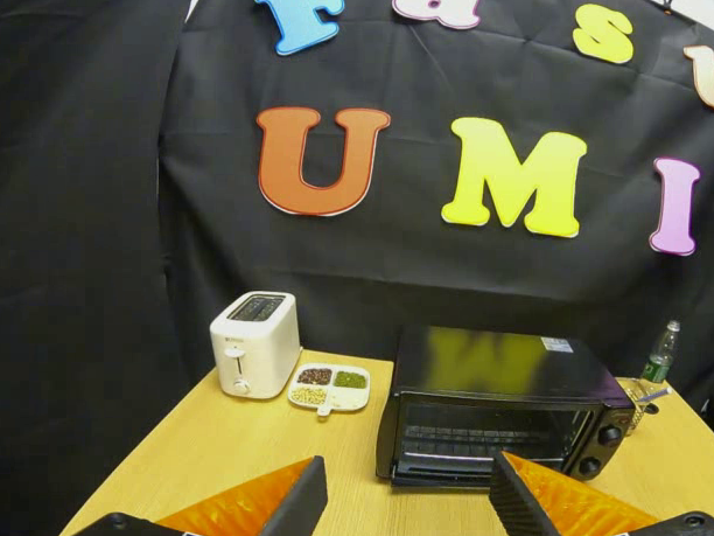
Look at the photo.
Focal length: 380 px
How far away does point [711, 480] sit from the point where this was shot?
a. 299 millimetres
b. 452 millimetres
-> a.
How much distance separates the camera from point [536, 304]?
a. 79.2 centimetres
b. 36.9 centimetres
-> a.
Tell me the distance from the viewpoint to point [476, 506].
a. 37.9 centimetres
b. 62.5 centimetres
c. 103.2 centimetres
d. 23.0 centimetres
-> a.
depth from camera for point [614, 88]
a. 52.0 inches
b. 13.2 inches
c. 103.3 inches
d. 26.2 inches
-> d.
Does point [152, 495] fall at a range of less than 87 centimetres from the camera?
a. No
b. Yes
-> b.
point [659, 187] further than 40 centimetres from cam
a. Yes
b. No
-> a.
